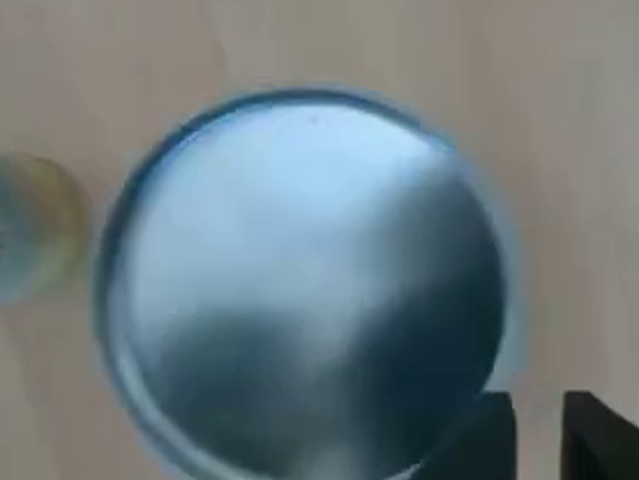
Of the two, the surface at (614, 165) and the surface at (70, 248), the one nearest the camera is the surface at (614, 165).
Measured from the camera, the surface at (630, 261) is 0.199m away.
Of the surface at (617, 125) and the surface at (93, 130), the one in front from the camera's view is the surface at (617, 125).
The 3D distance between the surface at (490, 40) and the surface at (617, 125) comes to 0.043m.
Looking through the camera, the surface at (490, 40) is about 0.207m away.
